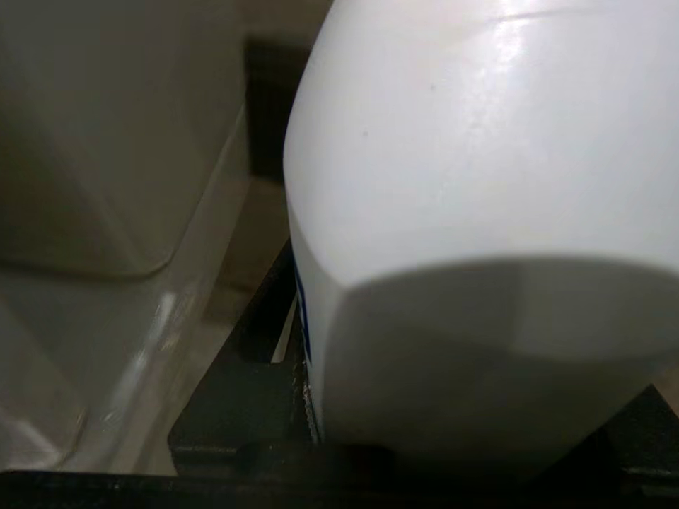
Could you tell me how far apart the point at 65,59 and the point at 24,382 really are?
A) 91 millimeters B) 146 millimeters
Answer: A) 91 millimeters
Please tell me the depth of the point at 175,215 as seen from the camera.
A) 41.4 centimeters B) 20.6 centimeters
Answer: B) 20.6 centimeters
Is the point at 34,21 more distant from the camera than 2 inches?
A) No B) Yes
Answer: B) Yes
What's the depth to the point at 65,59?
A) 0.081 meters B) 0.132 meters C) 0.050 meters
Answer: B) 0.132 meters
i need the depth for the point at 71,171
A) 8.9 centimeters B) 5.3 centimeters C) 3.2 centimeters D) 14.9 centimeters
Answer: D) 14.9 centimeters
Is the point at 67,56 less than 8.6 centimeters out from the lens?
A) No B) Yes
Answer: A) No
